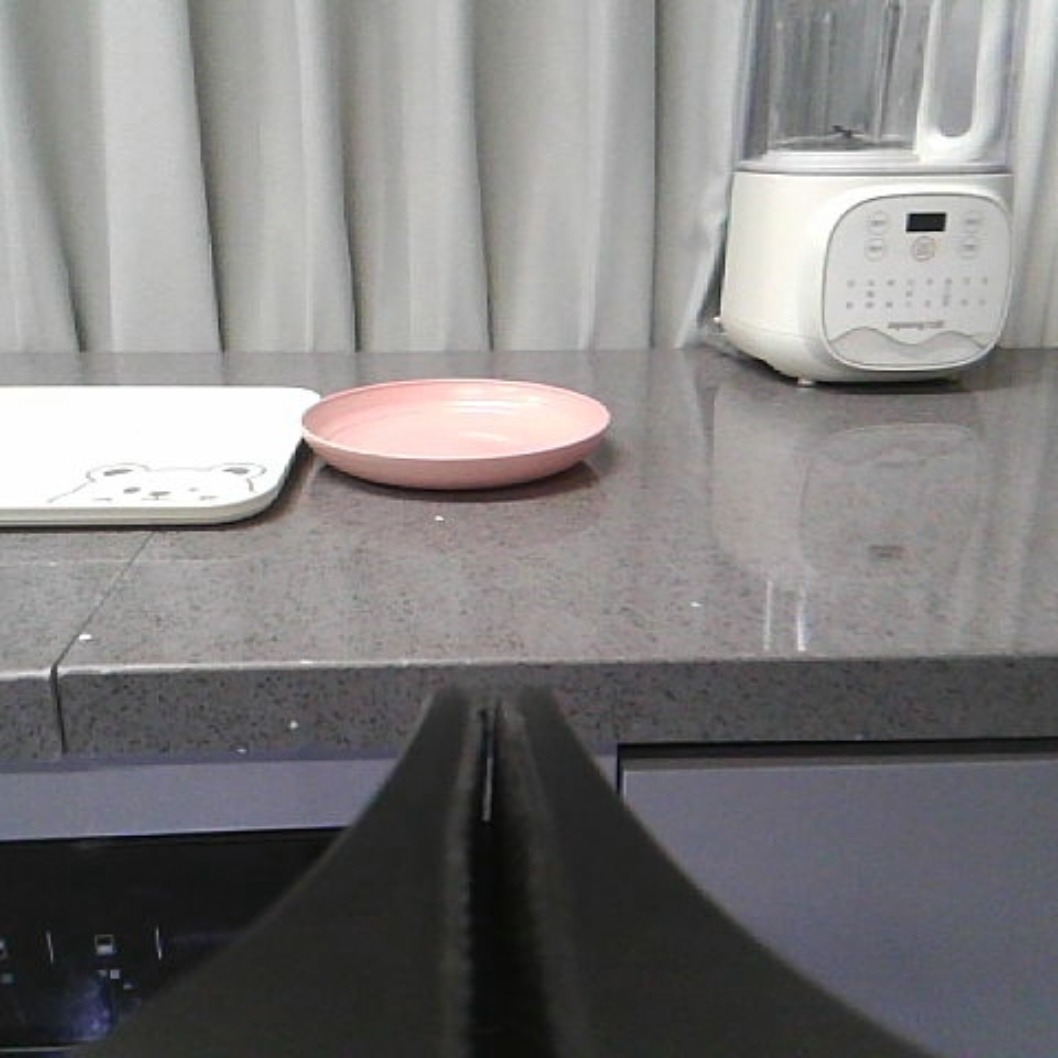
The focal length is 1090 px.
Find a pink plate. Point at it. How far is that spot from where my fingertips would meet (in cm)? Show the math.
Where the fingertips would meet: pixel (496, 767), depth ≈ 12.0 cm
Pink plate: pixel (457, 428), depth ≈ 74.3 cm
Ahead = object depth − fingertip depth = 74.3 − 12.0 = 62.3 cm
Right of the fingertips ≈ -2.6 cm
Down from the fingertips ≈ -7.5 cm
Total distance = √(ahead² + right² + down²) = √(62.3² + (-2.6)² + (-7.5)²) = 62.8 cm
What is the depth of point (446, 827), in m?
0.087
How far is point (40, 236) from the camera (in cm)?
99.6
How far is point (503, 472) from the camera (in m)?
0.620
